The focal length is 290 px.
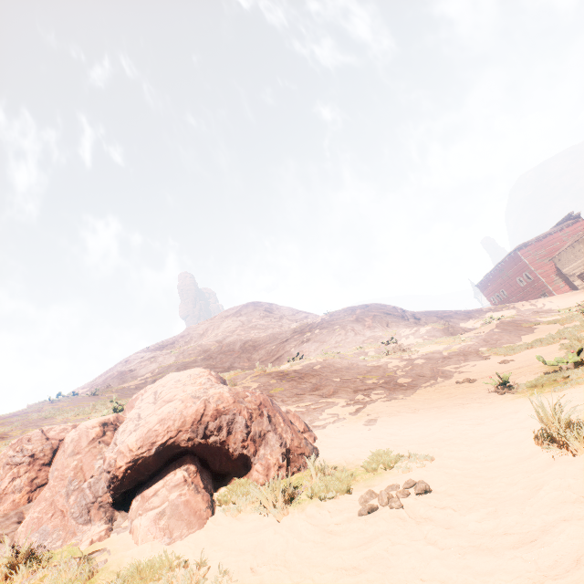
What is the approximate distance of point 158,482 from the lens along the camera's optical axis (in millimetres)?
4434

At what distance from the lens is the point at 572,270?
42.5 metres

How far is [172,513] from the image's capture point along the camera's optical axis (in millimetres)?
3918

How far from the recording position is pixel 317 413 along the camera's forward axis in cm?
784

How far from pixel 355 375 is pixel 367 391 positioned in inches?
86.3

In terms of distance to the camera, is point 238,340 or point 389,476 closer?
point 389,476

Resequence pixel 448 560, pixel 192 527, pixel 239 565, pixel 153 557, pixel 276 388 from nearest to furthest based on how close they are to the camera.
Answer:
pixel 448 560 < pixel 239 565 < pixel 153 557 < pixel 192 527 < pixel 276 388

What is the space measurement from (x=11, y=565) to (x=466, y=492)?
206 inches

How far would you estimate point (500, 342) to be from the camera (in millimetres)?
14219

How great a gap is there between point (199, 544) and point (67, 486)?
8.32ft

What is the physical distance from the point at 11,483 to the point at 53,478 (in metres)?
1.02

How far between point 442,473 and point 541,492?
122cm

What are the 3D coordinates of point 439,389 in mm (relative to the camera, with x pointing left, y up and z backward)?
(-4475, -2951, -8867)

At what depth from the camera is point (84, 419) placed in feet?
35.6

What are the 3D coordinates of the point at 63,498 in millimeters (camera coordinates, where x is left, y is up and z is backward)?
(3403, -3077, -4348)

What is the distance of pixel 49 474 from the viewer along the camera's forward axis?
5.02 m

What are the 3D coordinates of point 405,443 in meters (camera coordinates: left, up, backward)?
(-1.92, -2.56, -4.93)

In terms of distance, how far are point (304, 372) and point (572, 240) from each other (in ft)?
166

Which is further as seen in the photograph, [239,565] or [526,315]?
[526,315]

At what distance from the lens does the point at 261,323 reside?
37.2 metres

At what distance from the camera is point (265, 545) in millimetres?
3166

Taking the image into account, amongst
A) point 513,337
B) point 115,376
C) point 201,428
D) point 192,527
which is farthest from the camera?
point 115,376

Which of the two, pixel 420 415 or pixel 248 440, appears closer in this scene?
pixel 248 440
